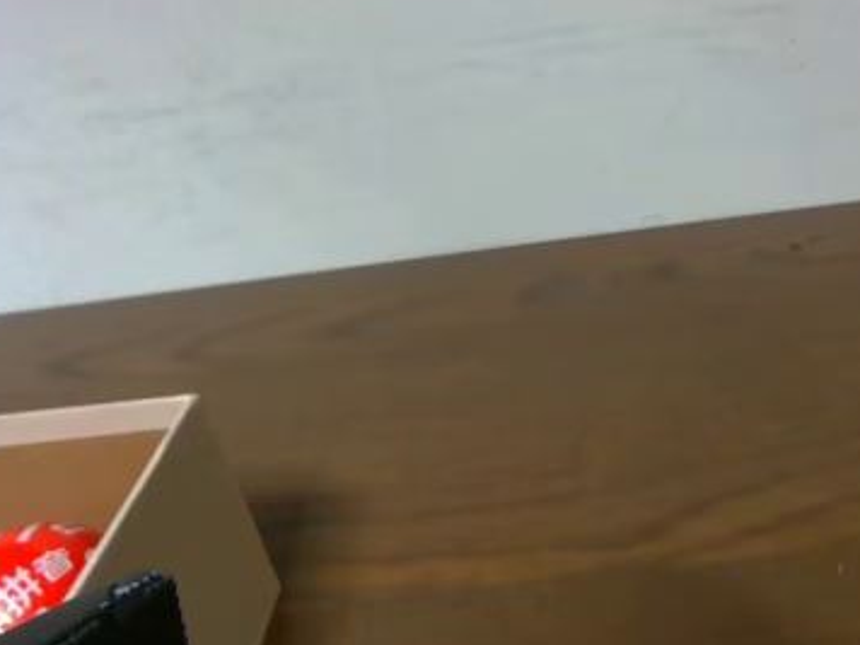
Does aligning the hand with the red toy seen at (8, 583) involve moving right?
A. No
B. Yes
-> A
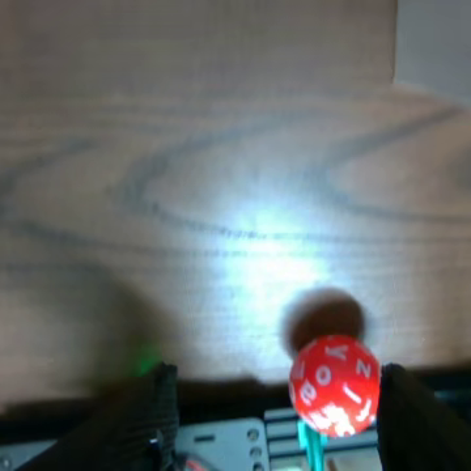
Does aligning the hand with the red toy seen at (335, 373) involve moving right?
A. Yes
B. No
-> A
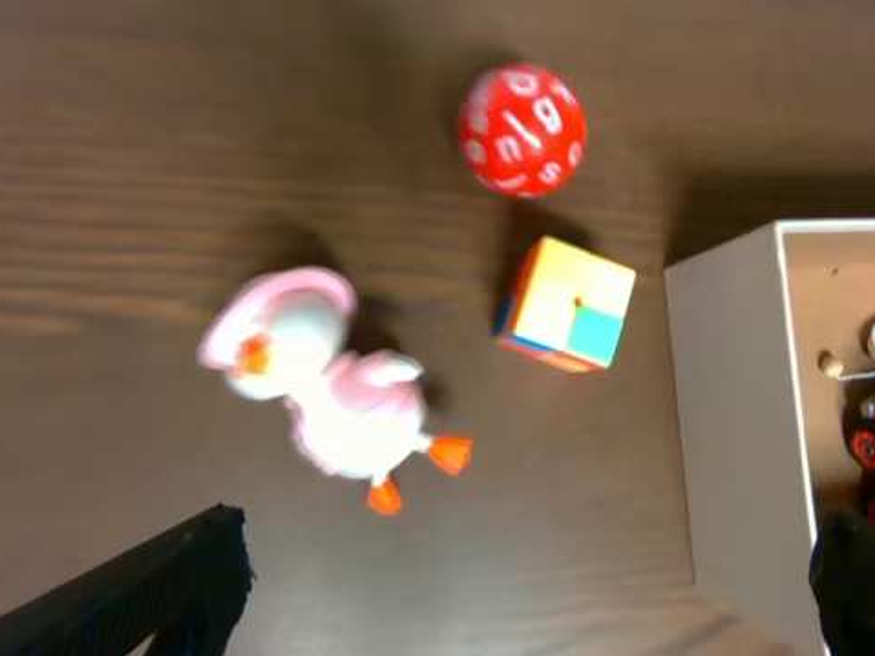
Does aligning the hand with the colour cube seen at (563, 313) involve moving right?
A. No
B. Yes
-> B
